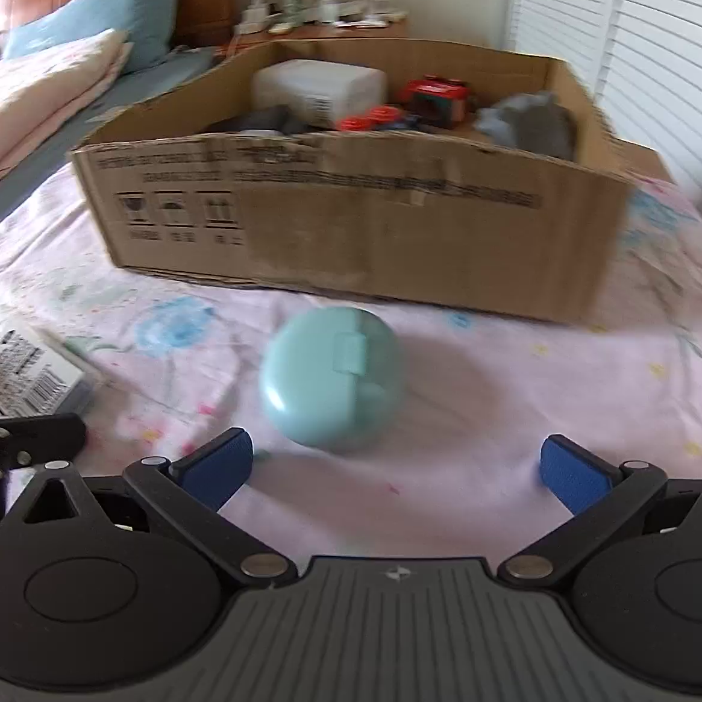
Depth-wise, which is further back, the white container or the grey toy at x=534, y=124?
the white container
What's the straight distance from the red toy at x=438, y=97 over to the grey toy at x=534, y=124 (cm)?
11.7 cm
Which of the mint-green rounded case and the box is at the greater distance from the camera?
the box
